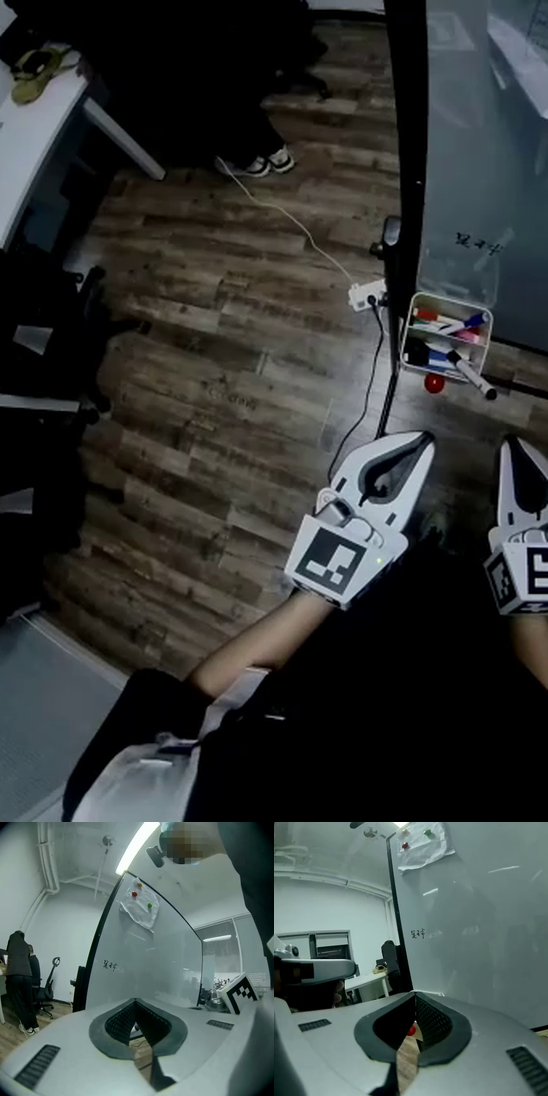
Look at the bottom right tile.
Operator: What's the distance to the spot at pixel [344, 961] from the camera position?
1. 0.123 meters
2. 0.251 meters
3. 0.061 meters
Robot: 1.
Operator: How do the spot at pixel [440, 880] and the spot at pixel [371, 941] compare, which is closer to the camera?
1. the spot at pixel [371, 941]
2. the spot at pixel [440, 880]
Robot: 2.
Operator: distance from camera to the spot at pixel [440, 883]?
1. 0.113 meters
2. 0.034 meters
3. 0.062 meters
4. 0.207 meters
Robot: 4.
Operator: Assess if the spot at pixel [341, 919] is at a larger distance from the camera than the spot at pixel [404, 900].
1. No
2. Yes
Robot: 2.
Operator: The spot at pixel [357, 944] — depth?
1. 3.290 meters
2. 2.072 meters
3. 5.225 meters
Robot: 2.
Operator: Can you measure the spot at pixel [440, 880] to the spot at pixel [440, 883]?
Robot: 0.010 meters.
